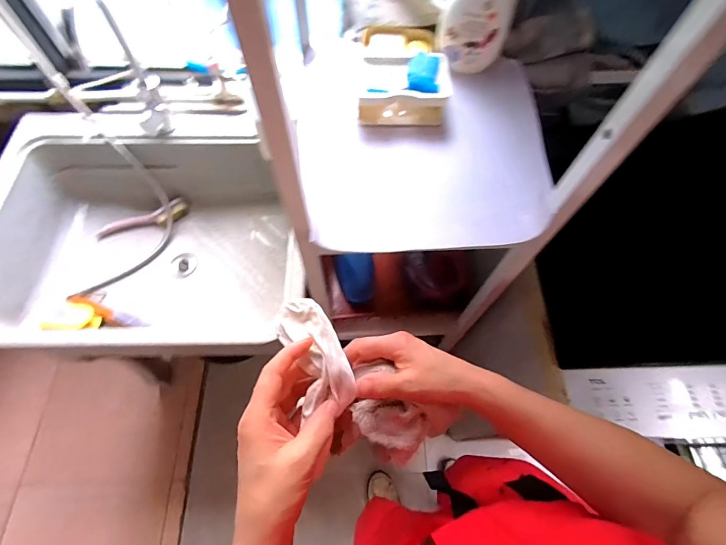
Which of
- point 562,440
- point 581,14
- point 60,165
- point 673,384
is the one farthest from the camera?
point 60,165

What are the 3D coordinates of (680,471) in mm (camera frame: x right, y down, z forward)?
(266, 166, 304)

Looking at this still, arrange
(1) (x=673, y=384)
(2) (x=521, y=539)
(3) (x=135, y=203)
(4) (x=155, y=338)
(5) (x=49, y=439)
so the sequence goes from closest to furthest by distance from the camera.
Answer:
(2) (x=521, y=539) < (1) (x=673, y=384) < (4) (x=155, y=338) < (3) (x=135, y=203) < (5) (x=49, y=439)

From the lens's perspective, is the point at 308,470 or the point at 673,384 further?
the point at 673,384

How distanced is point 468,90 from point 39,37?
3.059 ft

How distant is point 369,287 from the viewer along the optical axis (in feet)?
2.747

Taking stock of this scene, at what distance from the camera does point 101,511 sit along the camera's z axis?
1.259m

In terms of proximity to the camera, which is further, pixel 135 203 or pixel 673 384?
pixel 135 203

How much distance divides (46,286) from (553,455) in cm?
105.7

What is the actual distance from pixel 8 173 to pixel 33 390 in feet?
3.027

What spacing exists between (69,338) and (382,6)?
855mm

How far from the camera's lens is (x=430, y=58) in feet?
1.832

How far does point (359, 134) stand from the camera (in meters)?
0.583

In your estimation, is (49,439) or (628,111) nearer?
(628,111)

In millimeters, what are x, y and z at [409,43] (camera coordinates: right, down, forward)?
(82, -401, 638)

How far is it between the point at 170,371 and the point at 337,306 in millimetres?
782

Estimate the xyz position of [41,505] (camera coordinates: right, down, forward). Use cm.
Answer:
(-108.2, 78.4, 122.5)

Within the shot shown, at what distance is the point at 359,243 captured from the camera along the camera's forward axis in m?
0.501

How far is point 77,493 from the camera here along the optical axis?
1264mm

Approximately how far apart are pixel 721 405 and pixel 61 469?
1810 millimetres

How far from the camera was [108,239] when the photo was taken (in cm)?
92.8

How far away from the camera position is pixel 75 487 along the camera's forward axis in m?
1.271

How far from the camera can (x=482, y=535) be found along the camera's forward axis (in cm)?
30.9
